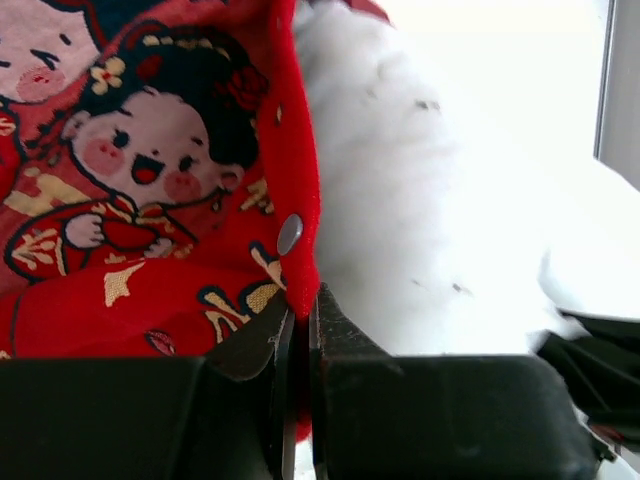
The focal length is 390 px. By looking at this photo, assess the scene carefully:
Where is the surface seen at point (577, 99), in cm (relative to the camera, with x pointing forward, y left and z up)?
(57.3, -37.7, 21.6)

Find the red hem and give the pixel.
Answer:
(300,200)

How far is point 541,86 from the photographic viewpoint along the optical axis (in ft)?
1.718

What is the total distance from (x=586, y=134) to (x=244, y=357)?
2.298 ft

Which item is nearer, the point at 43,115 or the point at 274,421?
the point at 274,421

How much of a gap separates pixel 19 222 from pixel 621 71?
80.5cm

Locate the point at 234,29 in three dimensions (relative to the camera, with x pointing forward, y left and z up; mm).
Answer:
(280, 64, 156)

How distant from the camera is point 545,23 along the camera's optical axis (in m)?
0.508

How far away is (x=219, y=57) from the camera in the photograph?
0.288m

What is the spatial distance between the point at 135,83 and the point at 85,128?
0.151ft

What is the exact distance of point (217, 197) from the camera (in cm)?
32.4

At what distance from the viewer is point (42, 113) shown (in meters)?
0.230

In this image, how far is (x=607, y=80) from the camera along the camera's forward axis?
0.608 m

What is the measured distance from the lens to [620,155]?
635mm

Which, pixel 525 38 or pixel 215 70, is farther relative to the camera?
pixel 525 38

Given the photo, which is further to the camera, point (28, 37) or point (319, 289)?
point (28, 37)

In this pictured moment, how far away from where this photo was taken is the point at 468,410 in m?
0.031

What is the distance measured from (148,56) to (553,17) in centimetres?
52.5
